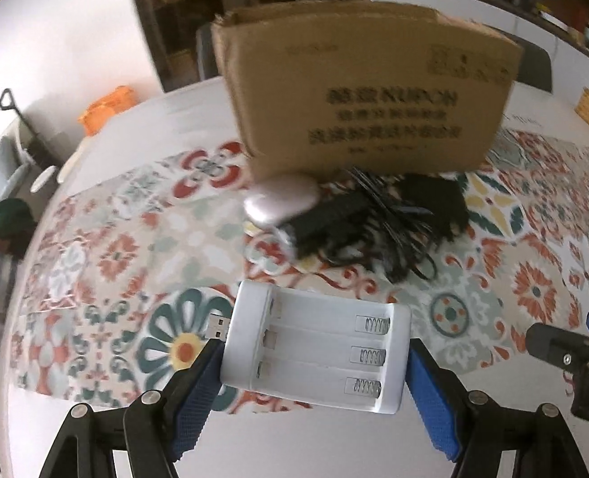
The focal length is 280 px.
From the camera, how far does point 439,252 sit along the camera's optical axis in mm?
192

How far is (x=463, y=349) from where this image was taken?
145 mm

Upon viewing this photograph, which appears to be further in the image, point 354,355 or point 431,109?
point 431,109

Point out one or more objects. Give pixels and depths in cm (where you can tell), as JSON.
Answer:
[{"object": "black tangled charger cable", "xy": [384, 231]}, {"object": "white battery charger", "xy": [317, 347], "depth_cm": 10.3}, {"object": "cardboard box", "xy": [362, 86], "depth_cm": 16.7}, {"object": "flowery tablecloth", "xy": [541, 244], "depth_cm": 18.2}, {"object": "pink case", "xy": [281, 202], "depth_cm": 20.3}]

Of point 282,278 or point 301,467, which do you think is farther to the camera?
point 282,278

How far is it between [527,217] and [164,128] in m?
0.50

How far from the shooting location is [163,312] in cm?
19.0

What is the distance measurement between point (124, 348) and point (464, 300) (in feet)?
0.85

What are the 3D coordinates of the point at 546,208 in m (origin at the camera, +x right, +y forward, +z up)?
(0.270, 0.205, 0.044)

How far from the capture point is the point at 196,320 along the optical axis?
183 mm

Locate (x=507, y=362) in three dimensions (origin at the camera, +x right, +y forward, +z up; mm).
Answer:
(145, 132, -81)

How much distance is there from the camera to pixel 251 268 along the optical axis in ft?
0.67

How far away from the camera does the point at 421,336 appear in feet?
0.51

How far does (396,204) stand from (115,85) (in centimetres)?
169.6

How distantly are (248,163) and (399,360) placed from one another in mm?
183

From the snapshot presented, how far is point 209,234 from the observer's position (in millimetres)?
230

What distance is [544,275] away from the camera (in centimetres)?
16.4

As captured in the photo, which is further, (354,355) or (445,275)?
(445,275)
